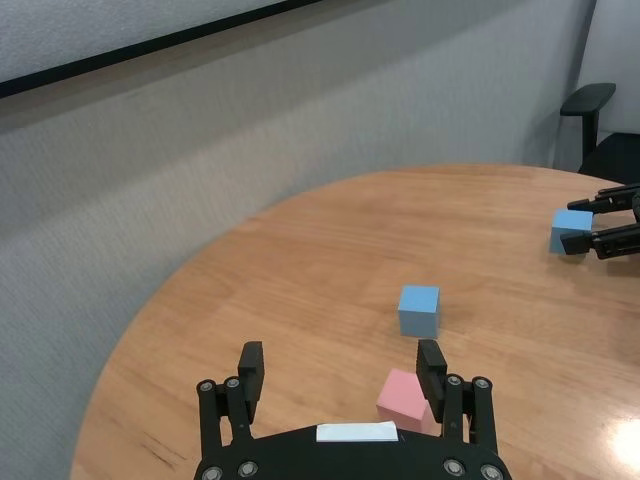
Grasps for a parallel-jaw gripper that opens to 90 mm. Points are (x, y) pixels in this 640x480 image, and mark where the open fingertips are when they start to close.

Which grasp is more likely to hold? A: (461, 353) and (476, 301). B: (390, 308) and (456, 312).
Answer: B

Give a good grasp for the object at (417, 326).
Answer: [[390, 316], [453, 321]]

